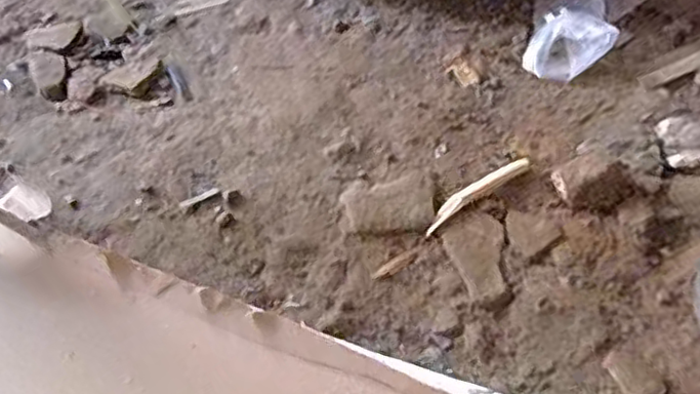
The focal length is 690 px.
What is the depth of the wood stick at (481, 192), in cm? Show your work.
Opposite edges: (426, 230), (529, 159)
Actual size ≈ 8.1 cm
Size in pixels = sqrt((529 - 426)^2 + (230 - 159)^2) = 125 px
Depth = focal length * actual size / size in pixels = 690 * 8.1 / 125 = 44.7 cm
